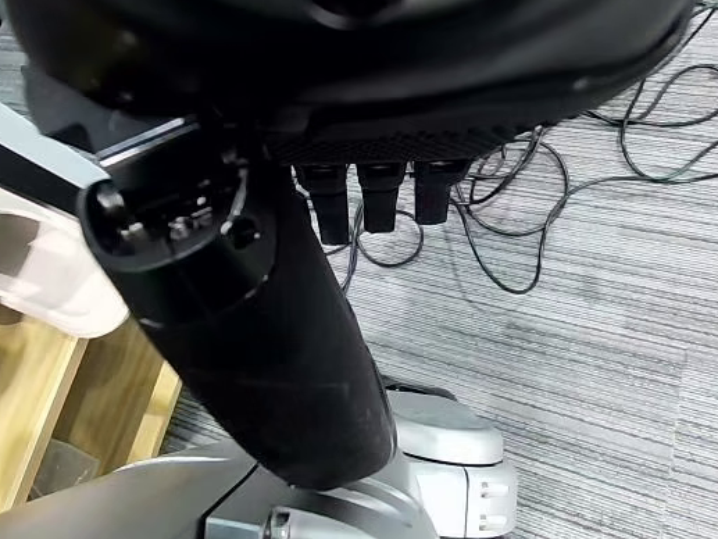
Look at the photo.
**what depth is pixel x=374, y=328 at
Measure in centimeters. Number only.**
59.8

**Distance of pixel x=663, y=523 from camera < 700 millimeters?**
Yes.

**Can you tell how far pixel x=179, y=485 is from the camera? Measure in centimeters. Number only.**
12.0

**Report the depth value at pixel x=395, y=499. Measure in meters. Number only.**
0.122

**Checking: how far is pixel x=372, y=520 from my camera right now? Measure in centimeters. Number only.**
11.1

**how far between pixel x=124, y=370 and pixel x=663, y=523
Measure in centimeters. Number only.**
65.9

